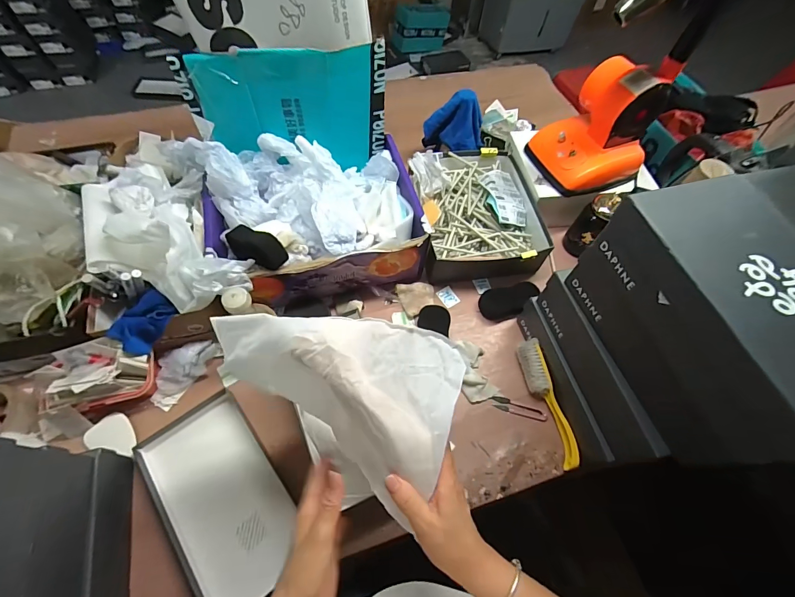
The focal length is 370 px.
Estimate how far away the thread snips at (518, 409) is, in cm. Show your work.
Opposite edges: (490, 399), (547, 420)
Physical size across the line of sight ≈ 11.2 cm
Size in pixels = √((547 − 490)² + (420 − 399)²) = 61 px
Distance from the camera = focal length × physical size ÷ size in pixels = 370 × 11.2 ÷ 61 = 67.9 cm
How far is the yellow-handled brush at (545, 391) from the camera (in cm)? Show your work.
Opposite edges: (523, 341), (573, 469)
Physical size across the line of sight ≈ 25.0 cm
Size in pixels = √((573 − 523)² + (469 − 341)²) = 137 px
Distance from the camera = focal length × physical size ÷ size in pixels = 370 × 25.0 ÷ 137 = 67.5 cm
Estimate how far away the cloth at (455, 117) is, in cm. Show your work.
Opposite edges: (461, 89), (461, 153)
Physical size across the line of sight ≈ 15.3 cm
Size in pixels = 153 − 89 = 64 px
Distance from the camera = focal length × physical size ÷ size in pixels = 370 × 15.3 ÷ 64 = 88.5 cm
